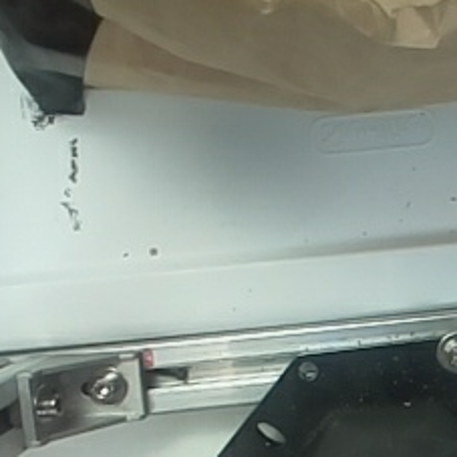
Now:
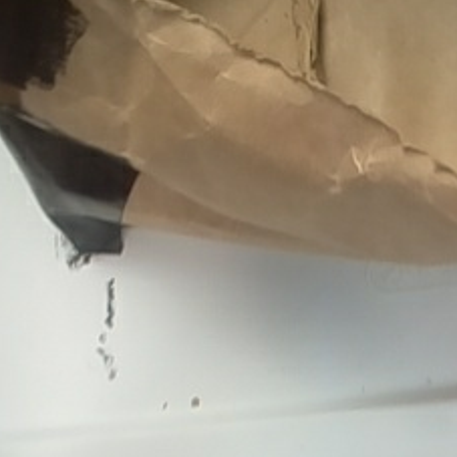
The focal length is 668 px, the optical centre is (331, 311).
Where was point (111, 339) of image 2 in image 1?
[76, 193]
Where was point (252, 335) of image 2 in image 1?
[205, 190]
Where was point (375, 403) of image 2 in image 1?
[315, 252]
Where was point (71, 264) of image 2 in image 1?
[36, 124]
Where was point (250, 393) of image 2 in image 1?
[203, 243]
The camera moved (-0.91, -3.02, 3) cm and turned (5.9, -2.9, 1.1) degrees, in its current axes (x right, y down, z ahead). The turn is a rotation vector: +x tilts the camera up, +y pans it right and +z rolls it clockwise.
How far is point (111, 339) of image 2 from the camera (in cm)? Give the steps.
Match in image 1: (76, 193)
Lens distortion: small
Corrected for the turn = (76, 193) rotated by (-5.9, 2.9, -1.1) degrees = (115, 269)
Disparity in y = 269 - 339 = -70 px
Pixels from centre = 269 - 311 = -42 px
Depth = (focal length * move down - pixels from centre * move ahead) / disparity = (668 * (-3.02) - (-42) * 3) / (-70) = (-2017.36 - (-126)) / (-70) = -1891.36 / (-70) = 27.0 cm
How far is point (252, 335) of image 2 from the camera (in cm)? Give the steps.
Match in image 1: (205, 190)
Lens distortion: small
Corrected for the turn = (205, 190) rotated by (-5.9, 2.9, -1.1) degrees = (240, 263)
Disparity in y = 263 - 335 = -72 px
Pixels from centre = 263 - 311 = -48 px
Depth = (focal length * move down - pixels from centre * move ahead) / disparity = (668 * (-3.02) - (-48) * 3) / (-72) = (-2017.36 - (-144)) / (-72) = -1873.36 / (-72) = 26.0 cm
